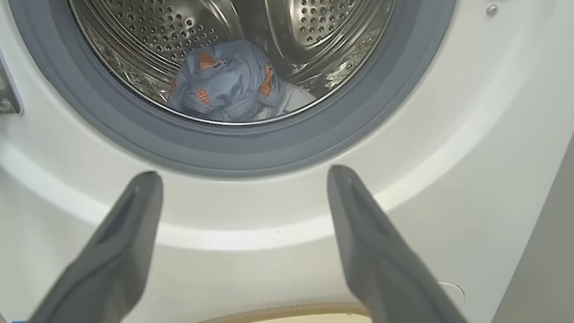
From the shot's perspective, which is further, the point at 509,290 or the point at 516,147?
the point at 509,290

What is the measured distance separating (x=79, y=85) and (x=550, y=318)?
635 mm

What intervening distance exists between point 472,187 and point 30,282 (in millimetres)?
433

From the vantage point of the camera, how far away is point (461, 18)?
32.6 centimetres

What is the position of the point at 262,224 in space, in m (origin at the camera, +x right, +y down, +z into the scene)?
(-0.026, 0.062, 0.428)

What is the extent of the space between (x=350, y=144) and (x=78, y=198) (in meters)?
0.25

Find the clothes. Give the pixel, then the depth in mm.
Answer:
(226, 82), 477 mm

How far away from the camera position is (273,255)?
43.4 centimetres

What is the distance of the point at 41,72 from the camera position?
30.0cm

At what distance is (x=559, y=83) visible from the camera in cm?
35.5

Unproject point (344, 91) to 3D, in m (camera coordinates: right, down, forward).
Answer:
(0.053, -0.066, 0.395)

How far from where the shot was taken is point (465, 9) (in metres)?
0.32

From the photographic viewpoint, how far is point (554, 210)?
741 millimetres

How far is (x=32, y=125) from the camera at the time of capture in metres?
0.32

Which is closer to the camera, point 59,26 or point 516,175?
point 59,26

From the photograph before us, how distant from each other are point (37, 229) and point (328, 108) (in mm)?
284

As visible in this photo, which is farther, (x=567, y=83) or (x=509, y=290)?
(x=509, y=290)

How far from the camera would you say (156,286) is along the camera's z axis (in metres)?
0.44
